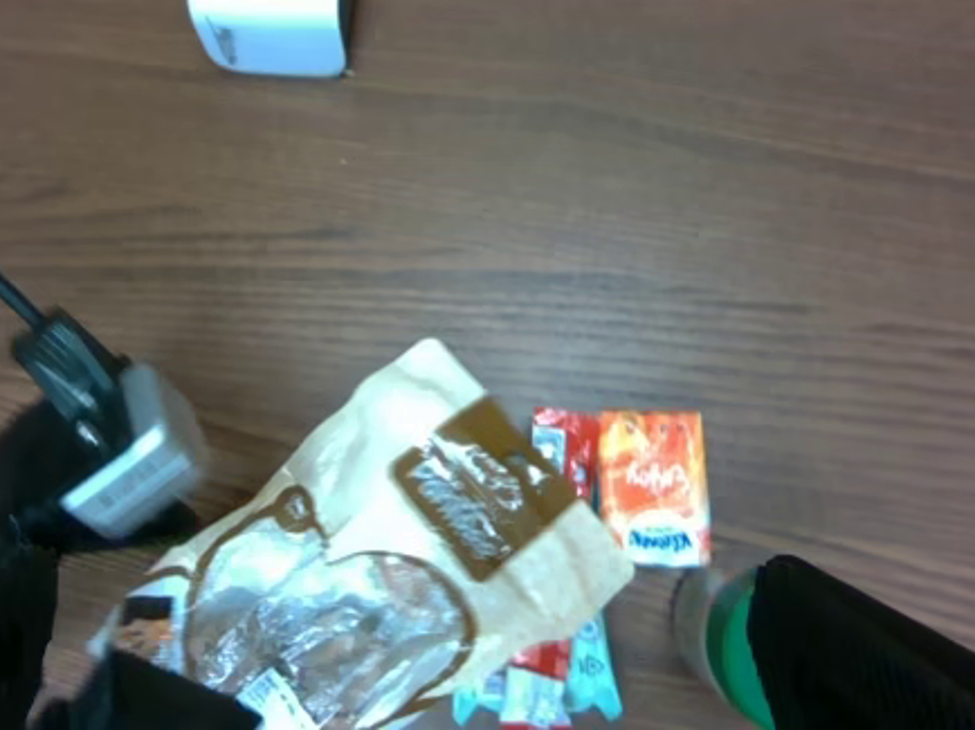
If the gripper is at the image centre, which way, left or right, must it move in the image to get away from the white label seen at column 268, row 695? right
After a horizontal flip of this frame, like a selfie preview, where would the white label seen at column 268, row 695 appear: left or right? right
